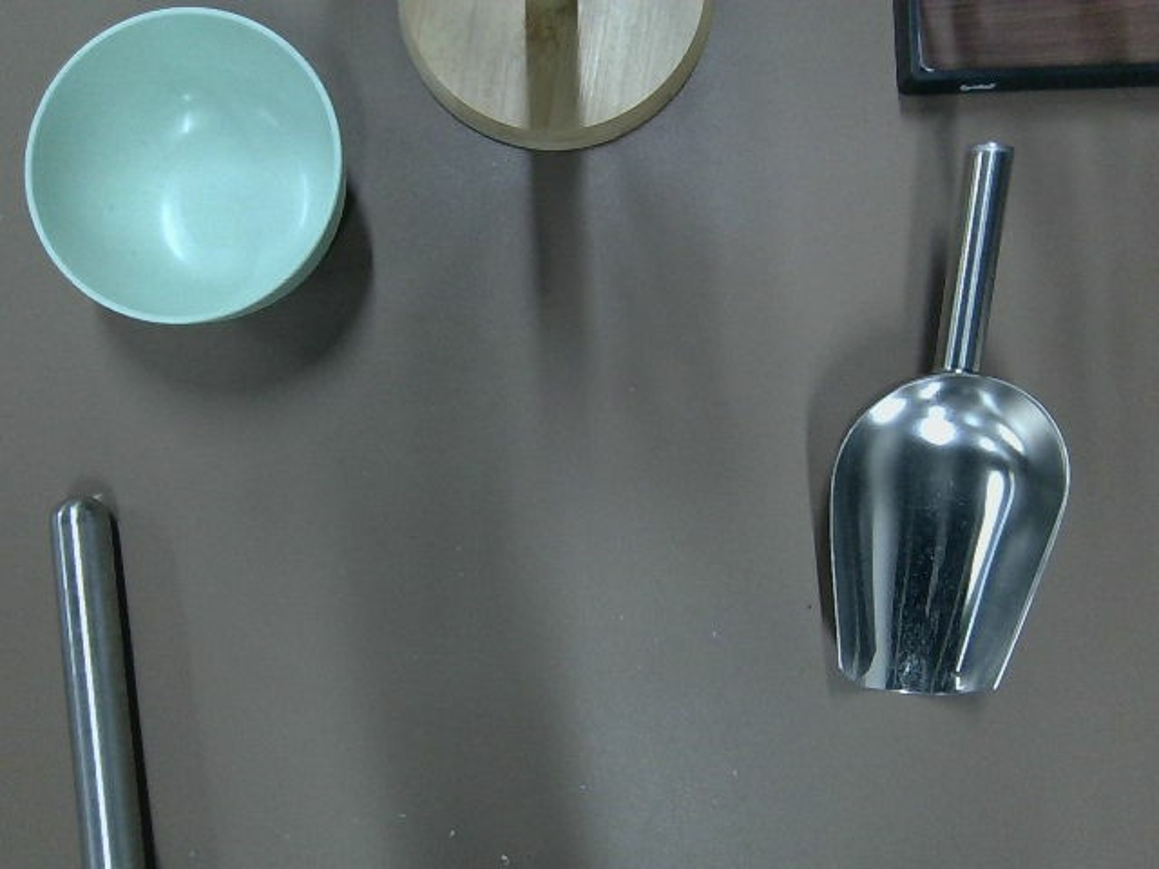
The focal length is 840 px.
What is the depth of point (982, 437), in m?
0.349
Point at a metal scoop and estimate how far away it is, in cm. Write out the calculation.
Pixel: (951, 475)
Edge pixels: (884, 397), (1067, 465)
Size in pixels = √((1067 - 884)² + (465 - 397)²) = 195 px
Actual size ≈ 7.9 cm
Distance = focal length × actual size / size in pixels = 840 × 7.9 / 195 = 34.0 cm
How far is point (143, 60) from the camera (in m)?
0.363
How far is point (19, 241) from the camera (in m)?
0.405
